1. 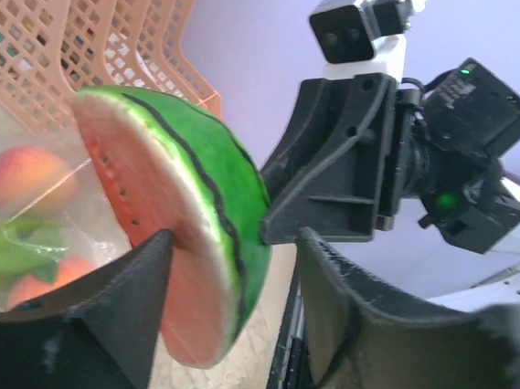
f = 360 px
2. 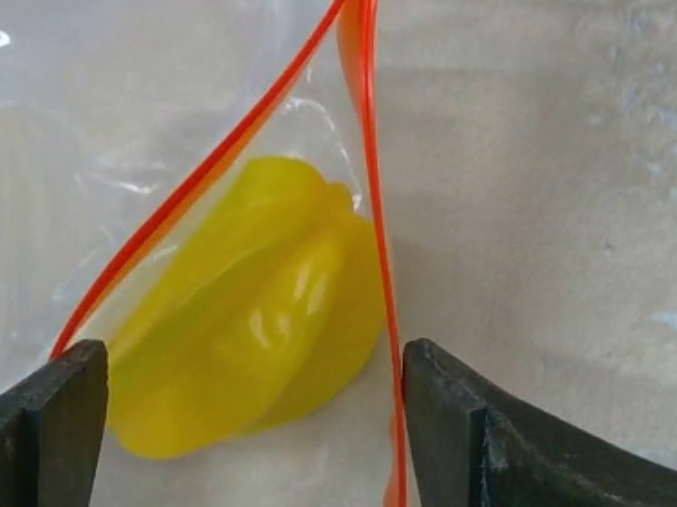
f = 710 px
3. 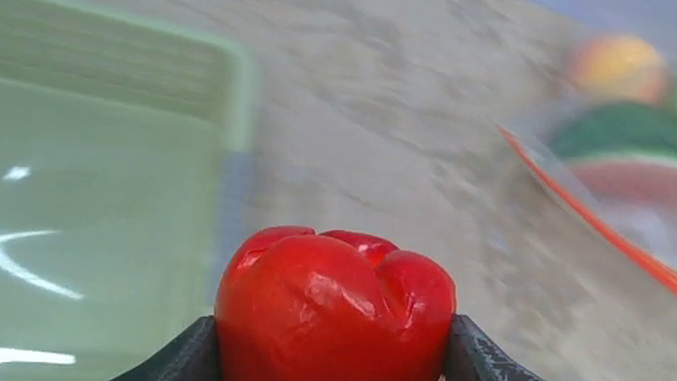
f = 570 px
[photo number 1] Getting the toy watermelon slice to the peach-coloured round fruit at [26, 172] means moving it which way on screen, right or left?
left

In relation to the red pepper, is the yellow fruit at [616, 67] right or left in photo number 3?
right

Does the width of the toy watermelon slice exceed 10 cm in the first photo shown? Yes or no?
no

